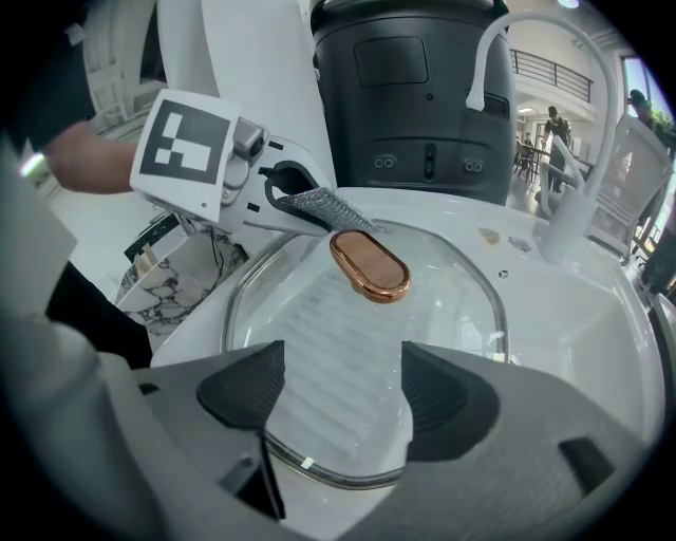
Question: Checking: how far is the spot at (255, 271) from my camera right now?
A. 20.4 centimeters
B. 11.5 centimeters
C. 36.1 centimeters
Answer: A. 20.4 centimeters

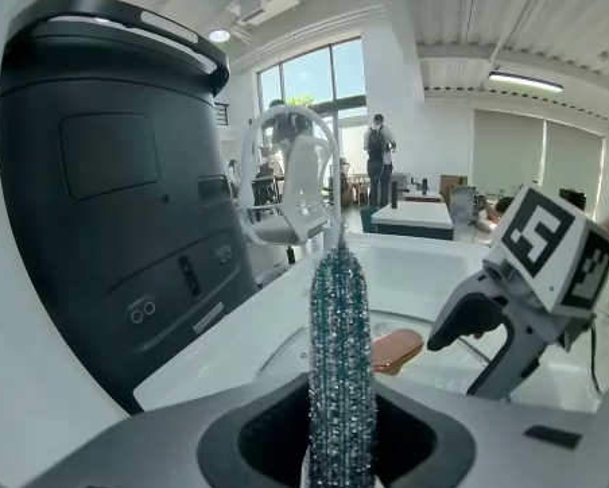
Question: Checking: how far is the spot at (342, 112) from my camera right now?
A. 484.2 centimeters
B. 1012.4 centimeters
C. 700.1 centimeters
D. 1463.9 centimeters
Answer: A. 484.2 centimeters

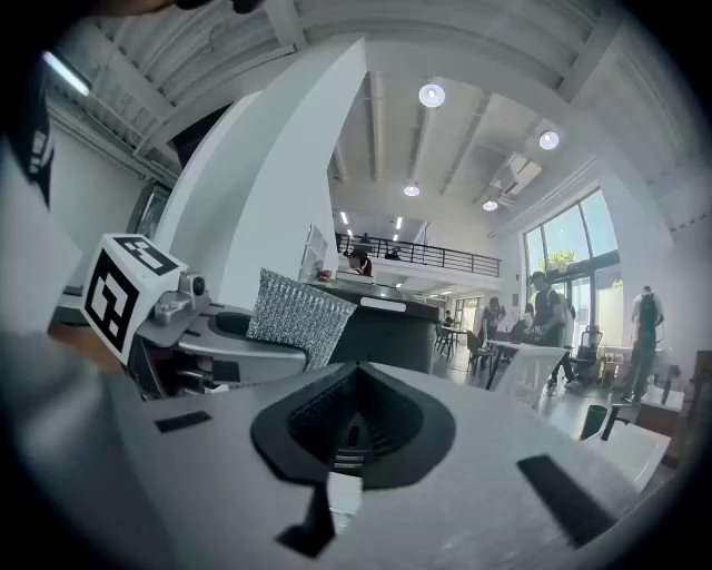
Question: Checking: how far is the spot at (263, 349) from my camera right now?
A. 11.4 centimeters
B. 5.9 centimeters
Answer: A. 11.4 centimeters

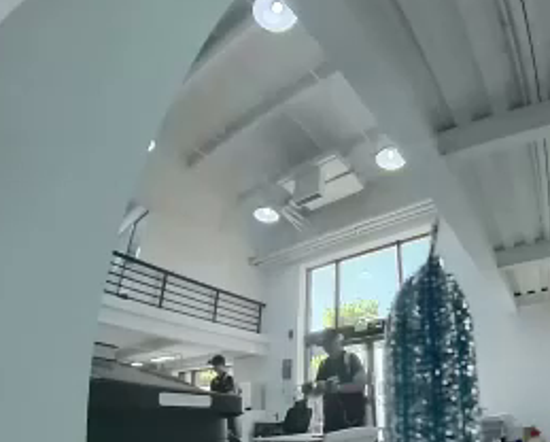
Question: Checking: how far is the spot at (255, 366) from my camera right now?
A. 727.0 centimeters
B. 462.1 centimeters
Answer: A. 727.0 centimeters

